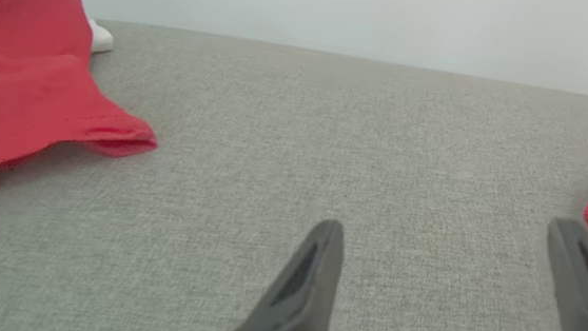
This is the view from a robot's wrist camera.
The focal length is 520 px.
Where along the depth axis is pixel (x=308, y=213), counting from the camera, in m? 0.249
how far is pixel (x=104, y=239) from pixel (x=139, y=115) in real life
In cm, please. 11.3
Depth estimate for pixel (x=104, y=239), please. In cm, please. 24.1
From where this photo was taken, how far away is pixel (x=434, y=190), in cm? 26.2
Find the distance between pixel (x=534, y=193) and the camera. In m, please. 0.258
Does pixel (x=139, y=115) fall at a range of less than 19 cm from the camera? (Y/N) N
